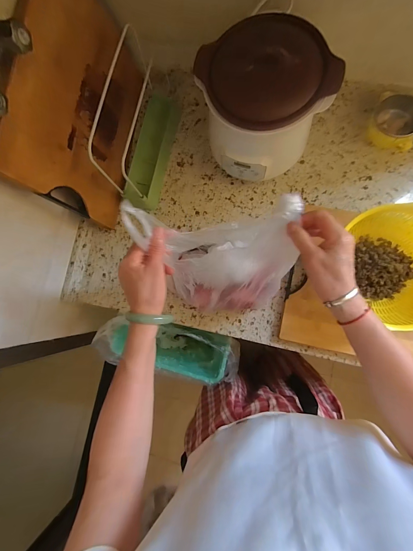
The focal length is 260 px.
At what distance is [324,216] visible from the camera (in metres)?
0.323

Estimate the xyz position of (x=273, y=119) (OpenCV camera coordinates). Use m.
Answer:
(0.108, -0.250, 0.416)

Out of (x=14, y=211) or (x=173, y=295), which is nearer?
(x=14, y=211)

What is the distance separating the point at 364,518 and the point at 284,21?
0.598 metres

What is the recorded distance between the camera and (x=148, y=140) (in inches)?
24.32

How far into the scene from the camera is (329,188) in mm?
581

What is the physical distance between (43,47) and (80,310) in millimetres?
551

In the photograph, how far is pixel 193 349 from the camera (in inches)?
28.15

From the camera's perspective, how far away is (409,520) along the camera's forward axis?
0.192 m

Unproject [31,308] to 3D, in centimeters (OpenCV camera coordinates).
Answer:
(-35.6, 6.7, 53.0)

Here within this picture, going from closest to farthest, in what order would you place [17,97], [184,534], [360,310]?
[184,534], [360,310], [17,97]

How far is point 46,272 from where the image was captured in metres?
0.542

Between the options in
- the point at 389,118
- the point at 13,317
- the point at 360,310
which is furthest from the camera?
the point at 389,118

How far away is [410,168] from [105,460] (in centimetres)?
77.2

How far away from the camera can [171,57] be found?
0.613m

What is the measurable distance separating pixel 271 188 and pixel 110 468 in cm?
58.2

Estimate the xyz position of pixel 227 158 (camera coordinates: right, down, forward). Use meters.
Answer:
(0.042, -0.230, 0.511)

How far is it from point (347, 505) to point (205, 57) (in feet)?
1.920

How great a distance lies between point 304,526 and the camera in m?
0.187

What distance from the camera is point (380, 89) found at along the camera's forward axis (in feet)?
1.875

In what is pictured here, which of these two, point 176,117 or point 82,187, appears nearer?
point 82,187

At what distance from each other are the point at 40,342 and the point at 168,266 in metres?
0.379
